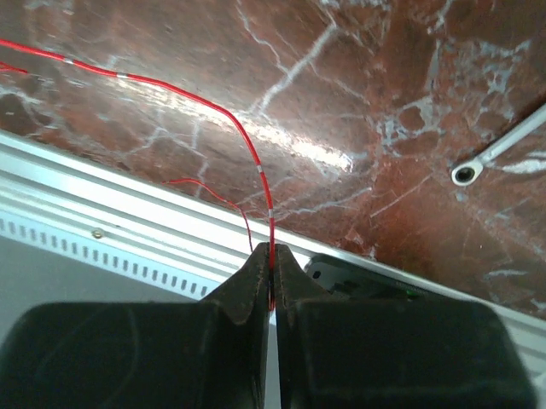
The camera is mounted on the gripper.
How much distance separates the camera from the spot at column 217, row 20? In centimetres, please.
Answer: 21.8 centimetres or so.
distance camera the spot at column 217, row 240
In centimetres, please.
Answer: Somewhere near 31.8 centimetres.
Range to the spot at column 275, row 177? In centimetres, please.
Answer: Depth: 27.7 centimetres.
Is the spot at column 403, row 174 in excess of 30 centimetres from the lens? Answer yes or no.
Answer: No.
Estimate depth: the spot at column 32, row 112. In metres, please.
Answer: I'd estimate 0.272 metres.
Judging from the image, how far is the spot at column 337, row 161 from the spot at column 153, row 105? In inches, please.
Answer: That's roughly 5.8 inches.
